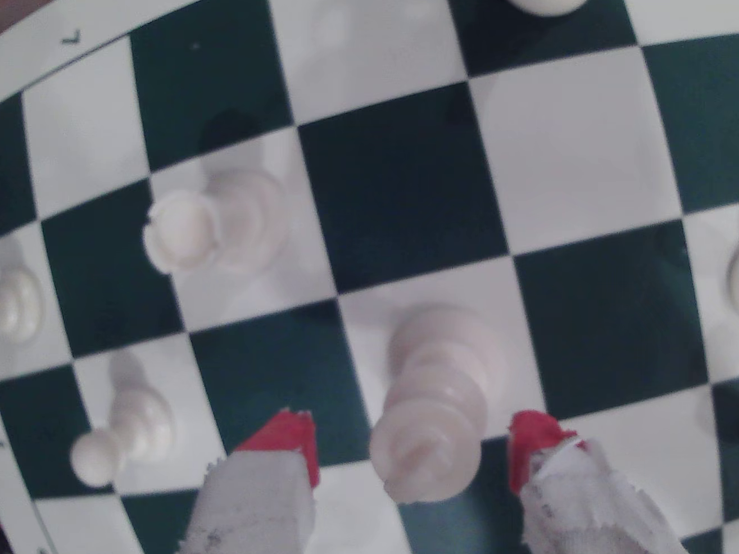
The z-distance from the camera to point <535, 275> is 14.1 cm.
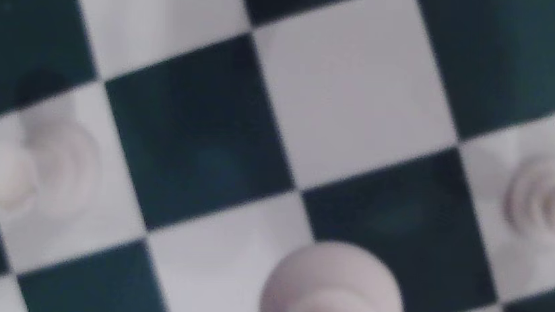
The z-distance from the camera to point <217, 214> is 19.3 cm.
